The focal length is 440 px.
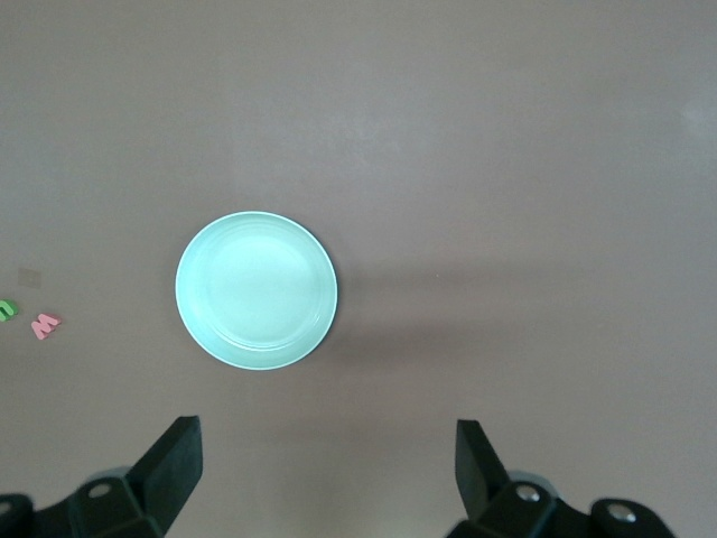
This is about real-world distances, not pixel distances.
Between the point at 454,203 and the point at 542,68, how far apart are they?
0.18 m

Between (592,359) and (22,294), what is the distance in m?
0.74

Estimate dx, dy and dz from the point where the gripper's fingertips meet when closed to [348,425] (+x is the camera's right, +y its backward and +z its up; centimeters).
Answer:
(-0.6, -41.5, -14.7)

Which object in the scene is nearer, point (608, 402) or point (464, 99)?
point (464, 99)

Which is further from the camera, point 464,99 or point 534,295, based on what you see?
point 534,295

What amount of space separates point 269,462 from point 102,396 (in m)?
0.24

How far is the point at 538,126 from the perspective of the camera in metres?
0.51

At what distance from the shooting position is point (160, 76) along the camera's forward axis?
51.5 cm

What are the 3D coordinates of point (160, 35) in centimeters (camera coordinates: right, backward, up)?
(-23.7, -50.7, 27.8)

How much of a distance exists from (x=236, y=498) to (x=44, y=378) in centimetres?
30.8

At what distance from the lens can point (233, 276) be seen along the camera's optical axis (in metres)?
0.55

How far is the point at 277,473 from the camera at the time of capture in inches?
23.30

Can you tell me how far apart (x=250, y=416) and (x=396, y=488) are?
221mm

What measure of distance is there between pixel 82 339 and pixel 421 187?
0.48 metres

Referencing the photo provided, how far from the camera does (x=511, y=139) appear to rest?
51.7 centimetres

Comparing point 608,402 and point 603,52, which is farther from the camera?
point 608,402

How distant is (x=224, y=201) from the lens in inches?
21.13

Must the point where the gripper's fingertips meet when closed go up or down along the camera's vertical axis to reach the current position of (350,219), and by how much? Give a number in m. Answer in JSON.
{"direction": "up", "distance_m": 0.123}

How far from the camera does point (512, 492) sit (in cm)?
10.5

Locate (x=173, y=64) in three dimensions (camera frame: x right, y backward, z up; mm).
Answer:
(-224, -512, 246)

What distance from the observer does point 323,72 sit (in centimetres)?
51.0

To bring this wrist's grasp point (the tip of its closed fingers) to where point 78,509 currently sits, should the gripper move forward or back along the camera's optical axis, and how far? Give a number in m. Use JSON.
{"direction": "back", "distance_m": 0.064}

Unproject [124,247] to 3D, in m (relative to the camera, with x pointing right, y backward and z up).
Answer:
(-0.301, -0.549, 0.030)

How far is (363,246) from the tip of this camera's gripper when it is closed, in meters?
0.39

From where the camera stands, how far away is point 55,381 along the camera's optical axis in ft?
1.91
